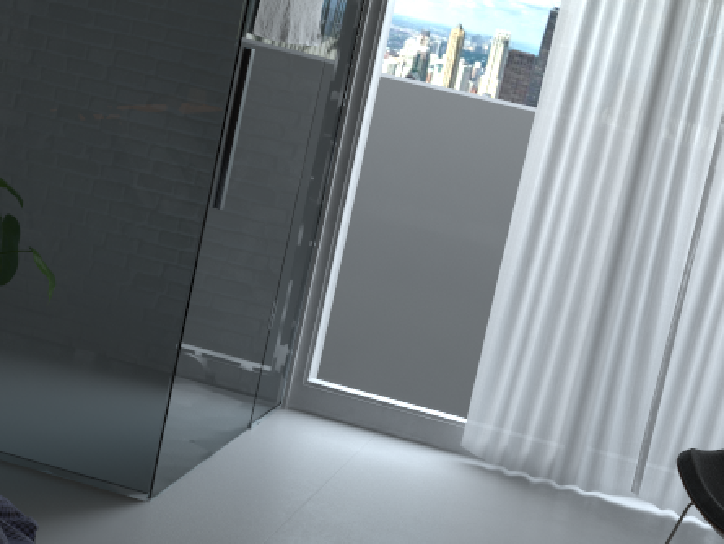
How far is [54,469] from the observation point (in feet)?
13.4

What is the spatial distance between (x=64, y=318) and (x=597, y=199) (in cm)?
180

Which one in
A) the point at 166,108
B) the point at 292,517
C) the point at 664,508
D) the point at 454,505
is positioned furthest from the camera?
the point at 664,508

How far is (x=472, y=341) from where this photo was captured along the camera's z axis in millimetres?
5041

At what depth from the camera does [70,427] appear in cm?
407

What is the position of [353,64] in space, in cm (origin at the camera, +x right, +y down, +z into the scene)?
(-3, -71, 494)

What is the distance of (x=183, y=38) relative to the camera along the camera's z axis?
3.85 meters

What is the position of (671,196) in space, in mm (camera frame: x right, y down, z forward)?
(1013, -248, 4642)

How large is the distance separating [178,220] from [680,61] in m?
1.78

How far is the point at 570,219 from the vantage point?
4801 mm

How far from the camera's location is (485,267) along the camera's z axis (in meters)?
5.00

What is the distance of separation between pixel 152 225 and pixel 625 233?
5.34 feet

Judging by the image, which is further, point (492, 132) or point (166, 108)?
point (492, 132)

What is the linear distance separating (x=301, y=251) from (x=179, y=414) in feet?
3.29

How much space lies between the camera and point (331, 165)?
197 inches

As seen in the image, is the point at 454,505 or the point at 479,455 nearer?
the point at 454,505

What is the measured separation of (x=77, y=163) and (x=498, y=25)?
1631 millimetres

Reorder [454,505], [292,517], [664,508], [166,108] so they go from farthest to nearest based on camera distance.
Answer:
[664,508], [454,505], [292,517], [166,108]

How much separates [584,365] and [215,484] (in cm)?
133

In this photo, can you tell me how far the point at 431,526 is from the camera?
4273mm

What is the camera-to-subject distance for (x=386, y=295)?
16.7ft

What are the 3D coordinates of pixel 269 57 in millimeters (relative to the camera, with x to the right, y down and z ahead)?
(-259, -603, 4064)

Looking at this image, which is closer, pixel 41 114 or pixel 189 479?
pixel 41 114
